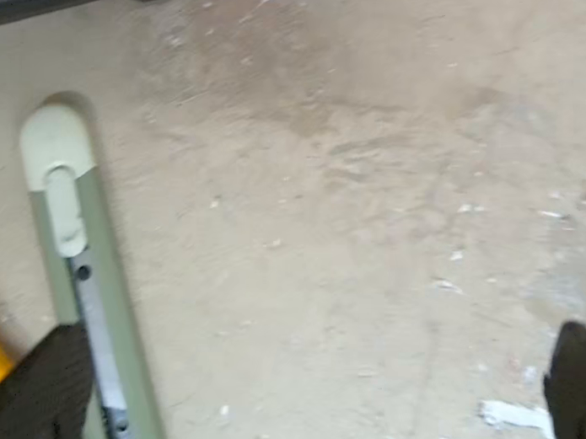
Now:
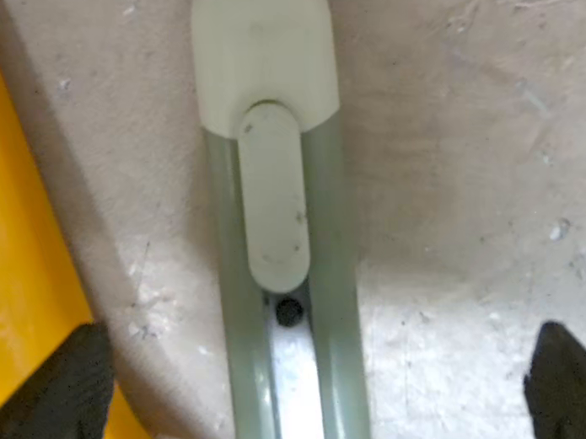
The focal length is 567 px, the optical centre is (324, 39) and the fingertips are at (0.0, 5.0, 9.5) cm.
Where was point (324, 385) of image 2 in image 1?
[105, 304]
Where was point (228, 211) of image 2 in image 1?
[43, 226]
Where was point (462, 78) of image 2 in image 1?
[157, 142]
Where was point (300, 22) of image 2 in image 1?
[71, 130]
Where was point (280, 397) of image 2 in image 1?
[82, 316]
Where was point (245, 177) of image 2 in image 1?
[50, 206]
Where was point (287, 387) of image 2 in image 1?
[87, 312]
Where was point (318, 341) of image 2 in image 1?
[98, 281]
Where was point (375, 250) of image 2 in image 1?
[129, 237]
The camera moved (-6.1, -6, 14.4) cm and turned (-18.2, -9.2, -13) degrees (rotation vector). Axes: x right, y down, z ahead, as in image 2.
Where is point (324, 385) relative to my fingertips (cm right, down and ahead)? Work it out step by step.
In image 1: (105, 304)
Lens distortion: small
Corrected for the turn = (105, 304) rotated by (18.2, 9.2, 13) degrees = (189, 63)
Disparity in y = 63 - 385 = -322 px
Pixels from centre = 63 - 39 = 24 px
Depth = (focal length * move down - pixels from centre * move ahead) / disparity = (567 * (-6) - 24 * 14.4) / (-322) = (-3402 - 345.6) / (-322) = -3747.6 / (-322) = 11.6 cm
Right of the camera: about 0.0 cm
Down from the camera: about 6.6 cm
From the fingertips = (right, down, depth) - fingertips = (0.0, 6.6, 11.6) - (0.0, 5.0, 9.5) = (0.0, 1.6, 2.1) cm
Between the fingers? no
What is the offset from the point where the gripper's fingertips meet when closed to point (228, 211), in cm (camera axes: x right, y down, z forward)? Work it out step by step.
In image 1: (43, 226)
Lens distortion: small
Corrected for the turn = (43, 226) rotated by (18.2, 9.2, 13) degrees = (145, -16)
Disparity in y = -16 - 211 = -227 px
Pixels from centre = -16 - 39 = -55 px
Depth = (focal length * move down - pixels from centre * move ahead) / disparity = (567 * (-6) - (-55) * 14.4) / (-227) = (-3402 - (-792)) / (-227) = -2610 / (-227) = 11.5 cm
Right of the camera: about -2.0 cm
Down from the camera: about 3.3 cm
From the fingertips = (right, down, depth) - fingertips = (-2.0, 3.3, 11.5) - (0.0, 5.0, 9.5) = (-2.0, -1.7, 2.0) cm
Between the fingers? no
